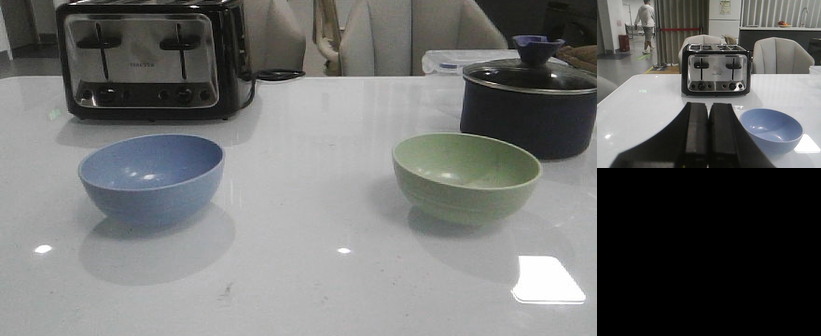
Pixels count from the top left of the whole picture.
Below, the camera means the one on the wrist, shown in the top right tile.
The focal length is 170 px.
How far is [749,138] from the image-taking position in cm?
8.2

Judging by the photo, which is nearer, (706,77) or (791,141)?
(791,141)

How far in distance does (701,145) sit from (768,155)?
1.105 feet

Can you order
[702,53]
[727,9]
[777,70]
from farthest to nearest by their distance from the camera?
[727,9], [777,70], [702,53]

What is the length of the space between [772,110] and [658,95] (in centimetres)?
42.1

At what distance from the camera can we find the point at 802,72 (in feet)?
4.388

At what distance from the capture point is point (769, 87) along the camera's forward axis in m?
0.759

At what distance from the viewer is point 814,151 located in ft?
1.261

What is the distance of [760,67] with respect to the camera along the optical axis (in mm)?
1330

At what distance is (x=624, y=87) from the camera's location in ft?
2.428

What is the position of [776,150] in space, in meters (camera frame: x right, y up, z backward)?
(0.131, -0.145, -0.336)

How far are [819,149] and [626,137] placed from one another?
45.0 centimetres

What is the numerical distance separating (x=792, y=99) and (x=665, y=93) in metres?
0.482

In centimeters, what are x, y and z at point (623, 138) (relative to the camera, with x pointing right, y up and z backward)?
(-20.6, -15.0, -41.5)

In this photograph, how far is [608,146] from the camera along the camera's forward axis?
39.0 cm

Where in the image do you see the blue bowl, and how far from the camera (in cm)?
(771, 129), 43.6 cm

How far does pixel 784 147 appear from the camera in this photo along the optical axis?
331 mm

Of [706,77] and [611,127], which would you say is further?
[706,77]
